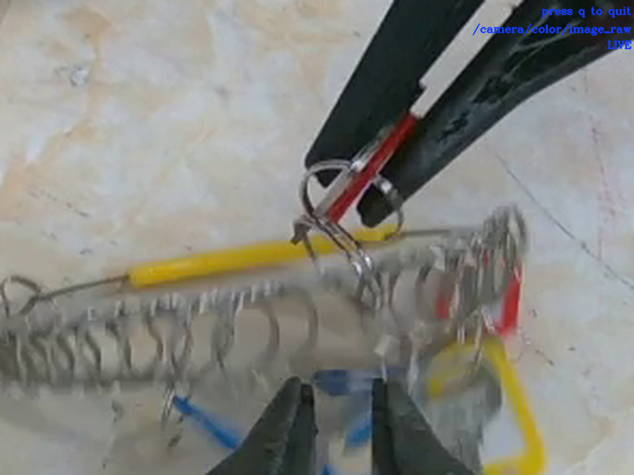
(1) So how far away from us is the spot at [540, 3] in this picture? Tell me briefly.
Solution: 4 inches or so.
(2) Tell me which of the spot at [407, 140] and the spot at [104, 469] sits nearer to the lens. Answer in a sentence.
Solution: The spot at [407, 140] is closest.
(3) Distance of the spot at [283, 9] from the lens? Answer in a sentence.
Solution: I'd estimate 13 inches.
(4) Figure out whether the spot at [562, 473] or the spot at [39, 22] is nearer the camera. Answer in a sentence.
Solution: It looks like the spot at [562, 473] is nearer.
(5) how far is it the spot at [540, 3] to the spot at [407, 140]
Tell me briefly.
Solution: About 1 inch.
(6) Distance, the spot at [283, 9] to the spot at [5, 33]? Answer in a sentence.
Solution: It's about 4 inches.
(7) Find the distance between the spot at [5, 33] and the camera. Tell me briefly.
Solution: Somewhere near 12 inches.
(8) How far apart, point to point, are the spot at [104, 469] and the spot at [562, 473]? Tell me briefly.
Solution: 5 inches
